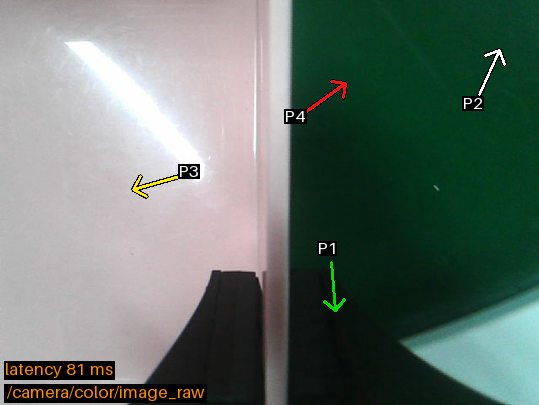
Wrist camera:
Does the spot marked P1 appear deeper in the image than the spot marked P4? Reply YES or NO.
NO.
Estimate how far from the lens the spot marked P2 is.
314 millimetres.
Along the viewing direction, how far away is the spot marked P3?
188 millimetres.
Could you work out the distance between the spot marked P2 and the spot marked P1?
309 millimetres.
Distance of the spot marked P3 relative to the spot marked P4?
197 millimetres.
